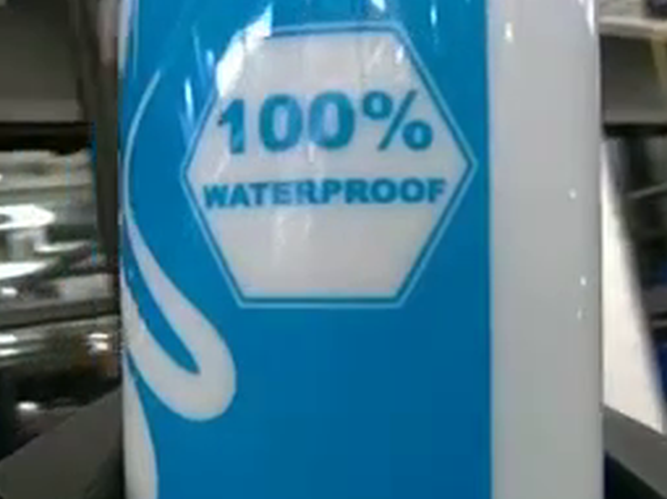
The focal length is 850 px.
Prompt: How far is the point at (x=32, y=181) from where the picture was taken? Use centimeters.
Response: Roughly 299 cm from the viewpoint.

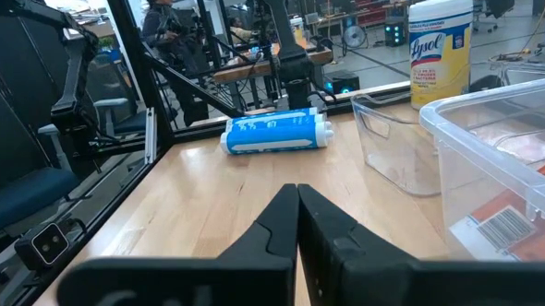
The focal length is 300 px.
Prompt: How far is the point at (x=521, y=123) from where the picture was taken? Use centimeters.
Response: Roughly 27 cm from the viewpoint.

